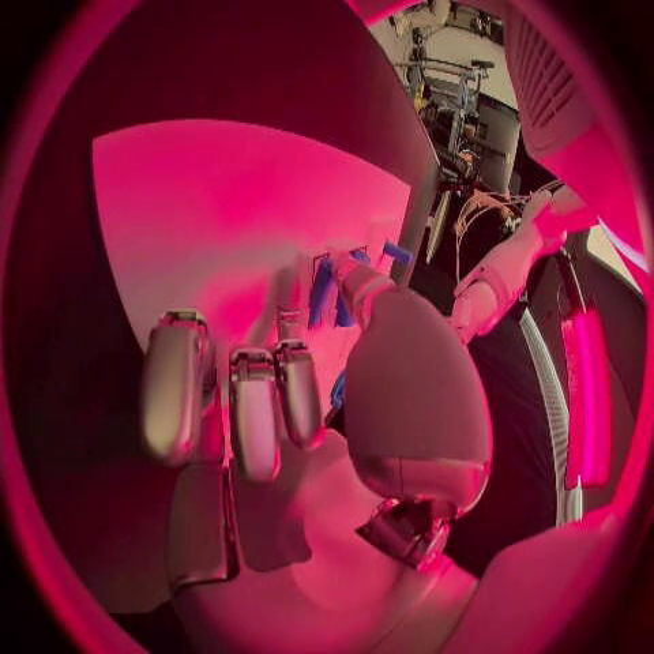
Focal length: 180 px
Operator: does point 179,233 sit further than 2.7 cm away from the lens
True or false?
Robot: true
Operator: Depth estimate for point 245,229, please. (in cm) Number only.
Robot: 9.0
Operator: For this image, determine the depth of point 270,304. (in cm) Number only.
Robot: 12.8
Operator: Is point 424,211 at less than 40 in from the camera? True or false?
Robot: true
